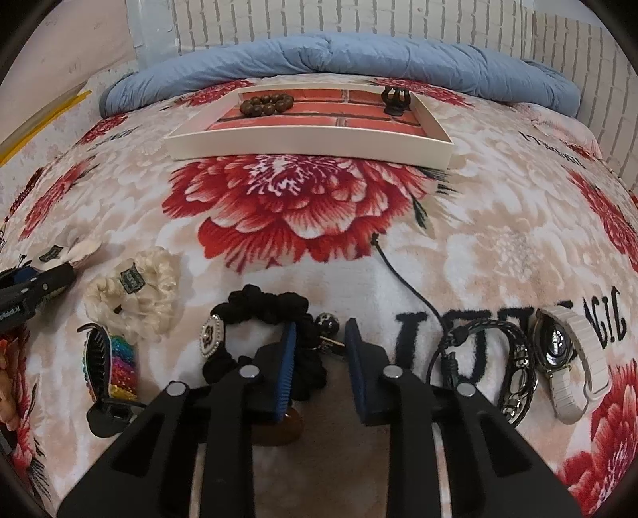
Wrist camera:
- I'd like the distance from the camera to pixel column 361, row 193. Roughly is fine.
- about 8 inches
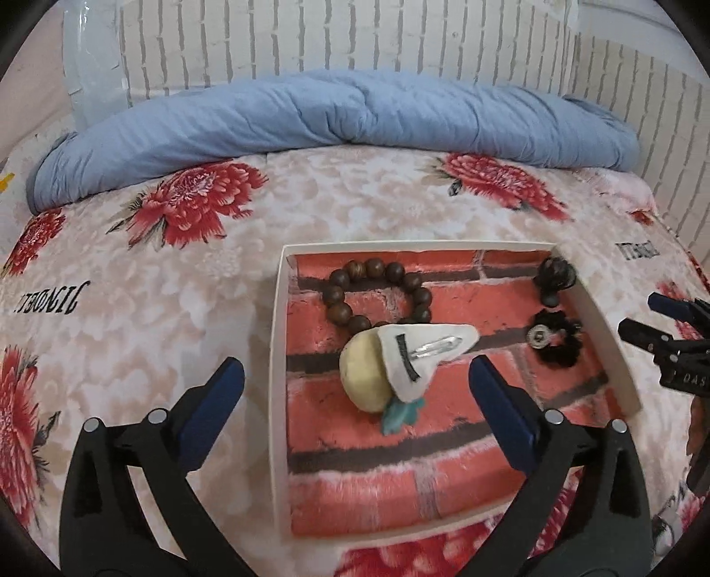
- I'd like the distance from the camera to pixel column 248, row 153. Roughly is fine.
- about 19 inches
